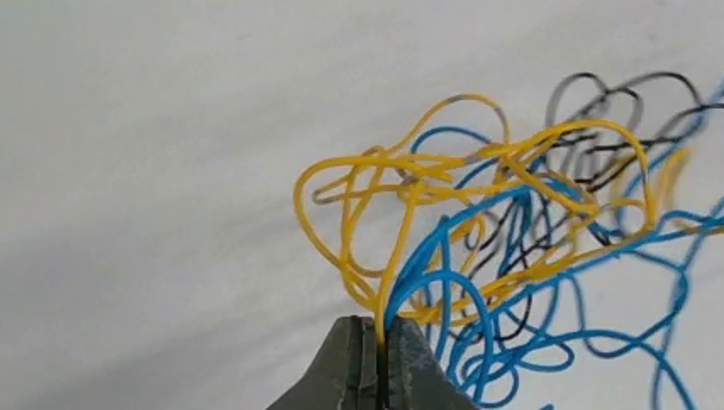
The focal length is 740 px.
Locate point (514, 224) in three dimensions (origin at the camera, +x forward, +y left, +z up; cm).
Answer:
(26.7, -5.6, -0.7)

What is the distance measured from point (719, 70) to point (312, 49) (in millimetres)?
176

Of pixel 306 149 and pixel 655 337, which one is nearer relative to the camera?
pixel 306 149

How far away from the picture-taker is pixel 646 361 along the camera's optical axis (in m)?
0.28

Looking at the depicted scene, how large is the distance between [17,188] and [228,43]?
3.27 inches

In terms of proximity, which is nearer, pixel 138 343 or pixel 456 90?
pixel 138 343

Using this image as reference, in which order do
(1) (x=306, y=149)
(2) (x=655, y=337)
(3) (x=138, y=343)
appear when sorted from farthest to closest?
(2) (x=655, y=337)
(1) (x=306, y=149)
(3) (x=138, y=343)

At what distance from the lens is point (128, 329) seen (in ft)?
0.77

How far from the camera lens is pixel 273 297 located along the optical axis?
0.25 metres

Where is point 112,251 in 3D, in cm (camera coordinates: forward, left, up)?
(23.7, 7.9, -1.5)

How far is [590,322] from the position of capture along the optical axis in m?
0.28

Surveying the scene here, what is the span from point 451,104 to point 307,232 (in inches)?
2.90

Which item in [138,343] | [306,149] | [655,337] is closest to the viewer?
[138,343]

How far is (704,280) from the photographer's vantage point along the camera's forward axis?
0.959 feet

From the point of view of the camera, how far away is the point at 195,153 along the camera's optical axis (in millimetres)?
249

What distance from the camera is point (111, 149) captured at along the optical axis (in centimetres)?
24.2

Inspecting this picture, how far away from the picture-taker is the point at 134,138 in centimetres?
24.5

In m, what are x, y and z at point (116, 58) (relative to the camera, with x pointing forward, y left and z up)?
(0.248, 0.081, 0.048)

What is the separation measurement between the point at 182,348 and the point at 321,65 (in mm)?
109

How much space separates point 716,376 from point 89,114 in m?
0.25

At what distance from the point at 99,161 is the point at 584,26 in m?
0.19

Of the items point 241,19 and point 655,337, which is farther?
point 655,337

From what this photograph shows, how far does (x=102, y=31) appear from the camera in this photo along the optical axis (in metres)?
0.25
